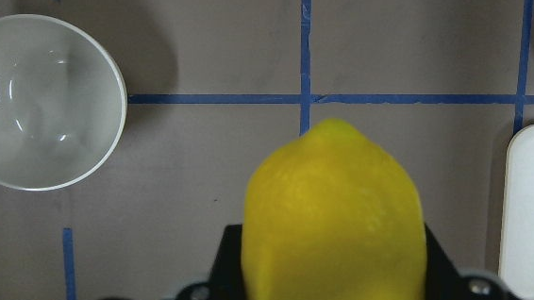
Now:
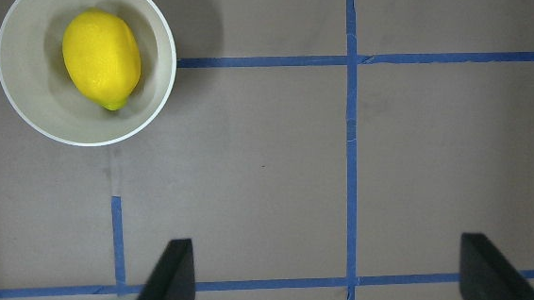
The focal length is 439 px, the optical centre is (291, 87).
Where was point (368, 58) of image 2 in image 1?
[321, 98]
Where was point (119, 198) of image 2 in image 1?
[70, 230]
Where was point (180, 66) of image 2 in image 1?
[134, 102]
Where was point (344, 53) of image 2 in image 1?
[298, 92]
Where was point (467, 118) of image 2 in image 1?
[415, 156]
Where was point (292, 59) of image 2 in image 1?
[246, 98]
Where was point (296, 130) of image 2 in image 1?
[249, 166]
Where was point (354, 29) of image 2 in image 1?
[308, 69]
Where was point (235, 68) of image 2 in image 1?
[189, 105]
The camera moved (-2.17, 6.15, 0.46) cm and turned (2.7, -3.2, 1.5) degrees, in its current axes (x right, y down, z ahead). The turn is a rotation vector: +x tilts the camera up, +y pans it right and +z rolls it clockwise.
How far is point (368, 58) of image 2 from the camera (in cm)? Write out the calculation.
Match in image 1: (321, 98)
Lens distortion: small
With the camera's turn undone = (321, 98) rotated by (-2.7, 3.2, -1.5) degrees = (346, 118)
Shift in y = 118 - 58 = 60 px
Pixels from centre = 118 - 87 = 31 px
Depth = (focal length * move down - pixels from centre * move ahead) / shift = (439 * 6.15 - 31 * 0.46) / 60 = (2699.85 - 14.26) / 60 = 2685.59 / 60 = 44.8 cm
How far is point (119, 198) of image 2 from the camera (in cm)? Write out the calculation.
Match in image 1: (70, 230)
Lens distortion: small
With the camera's turn undone = (70, 230) rotated by (-2.7, 3.2, -1.5) degrees = (101, 255)
Shift in y = 255 - 198 = 57 px
Pixels from centre = 255 - 87 = 168 px
Depth = (focal length * move down - pixels from centre * move ahead) / shift = (439 * 6.15 - 168 * 0.46) / 57 = (2699.85 - 77.28) / 57 = 2622.57 / 57 = 46.0 cm
